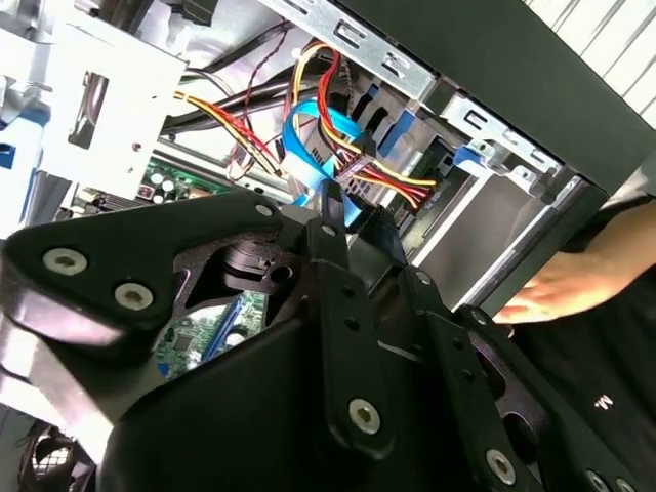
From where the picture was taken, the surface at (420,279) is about 13.2 centimetres away.
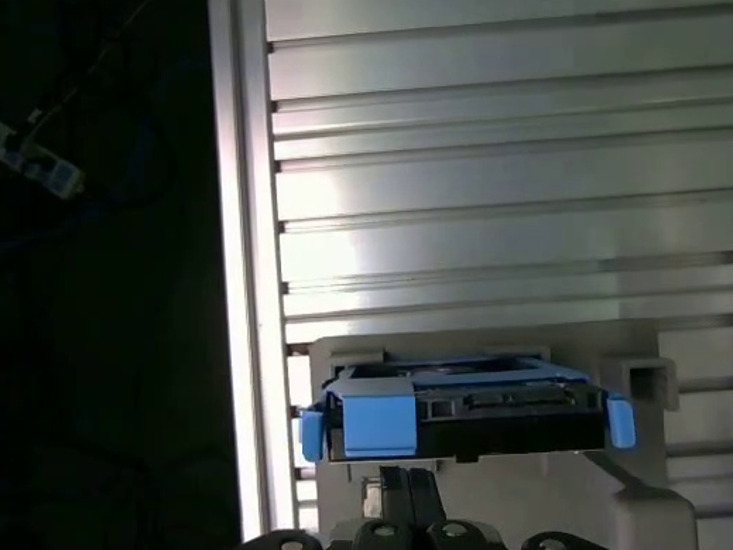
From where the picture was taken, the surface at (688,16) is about 35.8 centimetres away.
